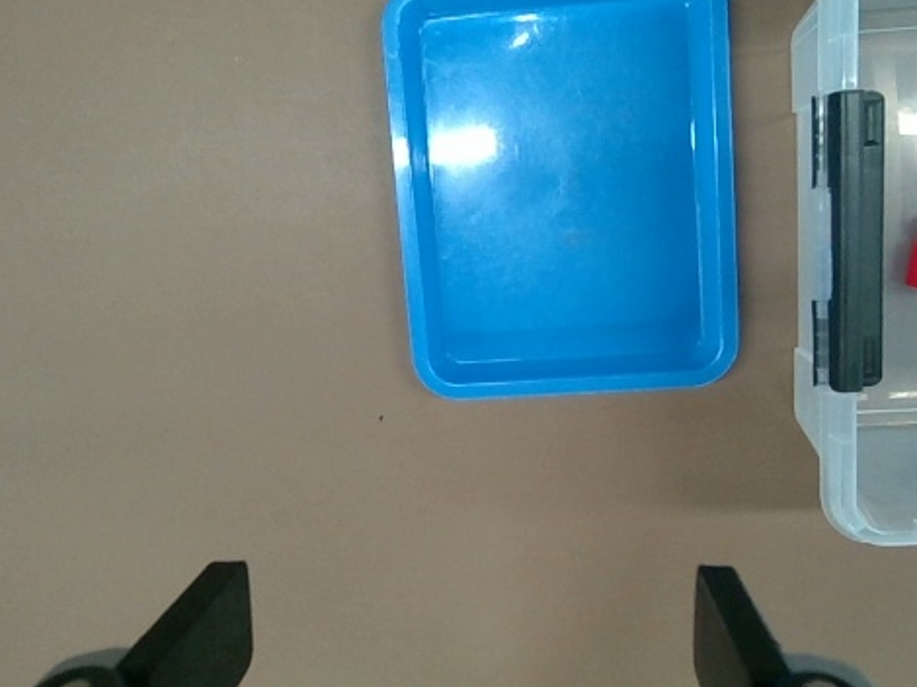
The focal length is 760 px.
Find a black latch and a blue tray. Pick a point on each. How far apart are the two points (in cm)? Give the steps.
Black latch: pixel (849, 155), depth ≈ 43.4 cm
Blue tray: pixel (558, 92), depth ≈ 61.0 cm
Gap in the image plane ≈ 18.2 cm
Depth gap = 61.0 − 43.4 = 17.6 cm
Distance = √(gap in the image plane² + depth gap²) = √(18.2² + 17.6²) = 25.3 cm
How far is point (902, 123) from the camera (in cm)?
59.6
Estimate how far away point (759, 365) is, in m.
0.636
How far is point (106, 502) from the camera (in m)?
0.697
